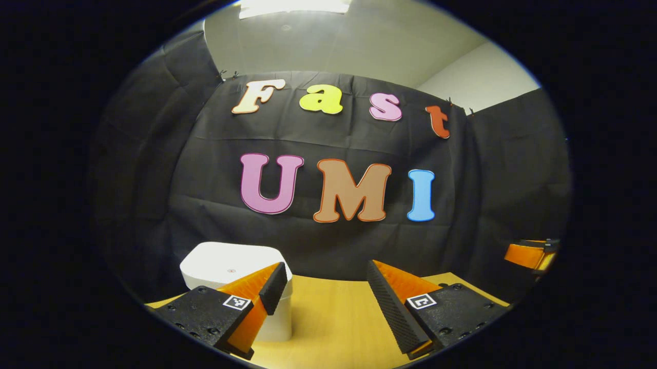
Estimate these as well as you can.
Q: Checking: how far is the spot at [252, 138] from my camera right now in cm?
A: 69.2 cm
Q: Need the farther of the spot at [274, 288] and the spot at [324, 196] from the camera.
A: The spot at [324, 196]
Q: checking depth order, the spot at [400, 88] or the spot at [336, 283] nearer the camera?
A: The spot at [336, 283]
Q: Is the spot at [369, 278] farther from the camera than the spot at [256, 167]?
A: No
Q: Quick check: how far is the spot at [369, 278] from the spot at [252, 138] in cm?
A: 78.4 cm
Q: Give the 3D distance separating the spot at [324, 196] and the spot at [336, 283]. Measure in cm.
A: 44.7 cm
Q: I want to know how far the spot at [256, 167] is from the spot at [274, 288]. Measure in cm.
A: 67.2 cm
